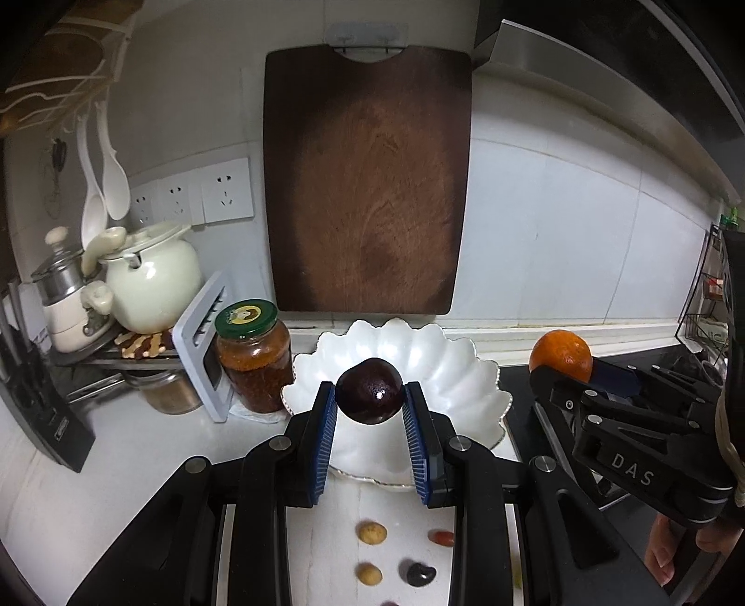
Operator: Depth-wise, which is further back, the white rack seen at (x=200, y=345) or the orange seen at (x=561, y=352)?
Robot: white rack
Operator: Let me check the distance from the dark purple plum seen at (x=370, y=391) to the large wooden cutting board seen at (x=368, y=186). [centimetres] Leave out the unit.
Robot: 30
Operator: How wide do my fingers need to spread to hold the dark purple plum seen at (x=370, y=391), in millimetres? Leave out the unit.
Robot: 29
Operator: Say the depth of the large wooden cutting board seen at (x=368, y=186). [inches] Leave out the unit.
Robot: 13
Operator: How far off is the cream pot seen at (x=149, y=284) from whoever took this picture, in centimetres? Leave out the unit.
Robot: 28
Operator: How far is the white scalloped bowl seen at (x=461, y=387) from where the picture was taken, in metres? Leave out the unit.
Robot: 0.40
